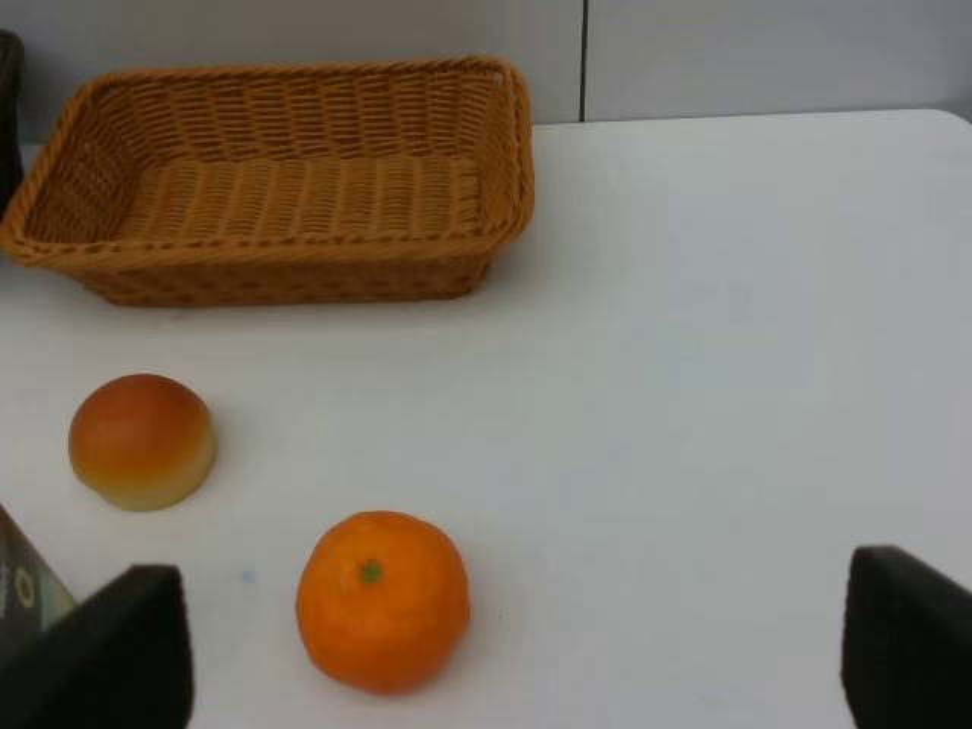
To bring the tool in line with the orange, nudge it left.
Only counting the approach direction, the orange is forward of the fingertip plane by 20 centimetres.
